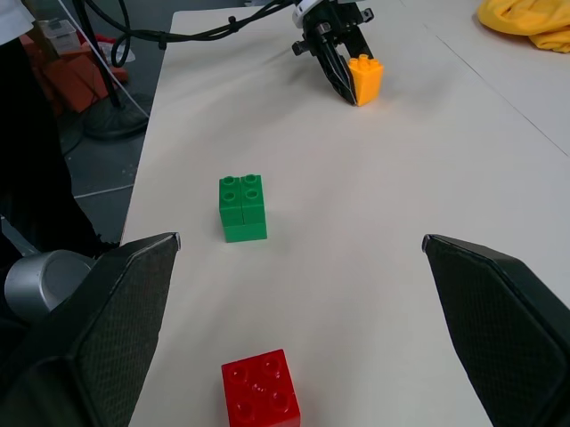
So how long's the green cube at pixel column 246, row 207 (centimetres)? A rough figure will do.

~4 centimetres

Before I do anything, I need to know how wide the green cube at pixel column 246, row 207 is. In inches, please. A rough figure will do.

~1 inch

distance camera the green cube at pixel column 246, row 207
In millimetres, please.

~229 millimetres

